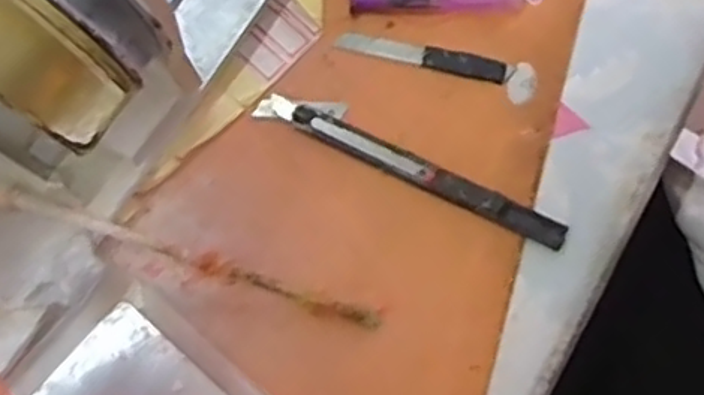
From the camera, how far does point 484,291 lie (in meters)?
0.354

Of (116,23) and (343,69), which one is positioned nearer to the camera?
(116,23)

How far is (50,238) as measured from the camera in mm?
343

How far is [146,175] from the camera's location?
14.03 inches

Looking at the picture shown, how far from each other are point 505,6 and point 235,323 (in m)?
0.184

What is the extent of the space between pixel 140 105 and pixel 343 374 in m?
0.135

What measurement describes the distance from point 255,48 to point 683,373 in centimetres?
26.2

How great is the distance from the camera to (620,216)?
36.1 cm

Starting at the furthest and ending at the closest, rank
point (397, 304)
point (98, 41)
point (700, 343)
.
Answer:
point (700, 343), point (397, 304), point (98, 41)

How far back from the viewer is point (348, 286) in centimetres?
35.2

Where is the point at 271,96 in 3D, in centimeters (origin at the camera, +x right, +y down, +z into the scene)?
(-3.6, -4.5, 36.9)

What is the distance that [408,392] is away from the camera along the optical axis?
34.4 centimetres

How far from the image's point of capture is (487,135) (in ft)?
1.201

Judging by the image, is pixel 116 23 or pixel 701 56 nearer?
pixel 116 23

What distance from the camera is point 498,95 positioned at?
369 mm

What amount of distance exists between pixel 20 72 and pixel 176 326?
0.542 feet

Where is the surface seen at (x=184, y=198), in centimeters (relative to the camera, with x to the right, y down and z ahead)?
(-7.2, 0.0, 36.2)

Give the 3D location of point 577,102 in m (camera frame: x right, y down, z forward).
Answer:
(0.101, -0.043, 0.370)

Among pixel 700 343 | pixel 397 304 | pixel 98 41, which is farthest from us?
pixel 700 343

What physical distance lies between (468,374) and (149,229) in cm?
14.7

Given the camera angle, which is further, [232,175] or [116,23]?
[232,175]

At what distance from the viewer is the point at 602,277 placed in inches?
14.12

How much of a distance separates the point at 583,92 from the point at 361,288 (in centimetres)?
13.3
